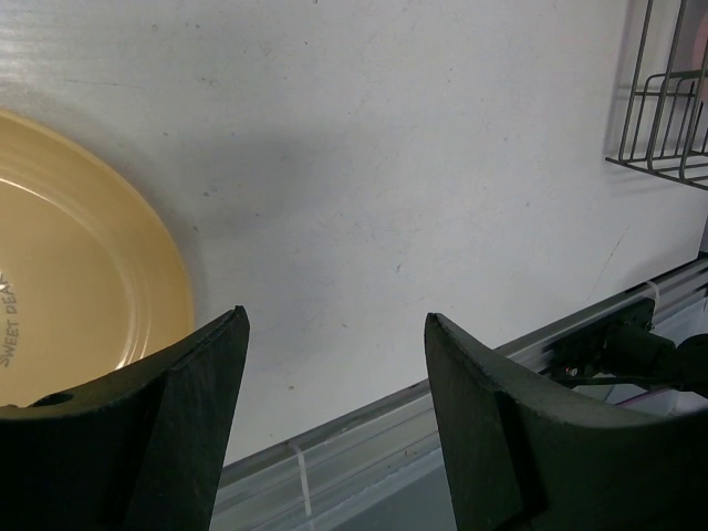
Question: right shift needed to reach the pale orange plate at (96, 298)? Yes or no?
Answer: no

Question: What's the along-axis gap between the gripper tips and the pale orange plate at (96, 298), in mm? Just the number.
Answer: 44

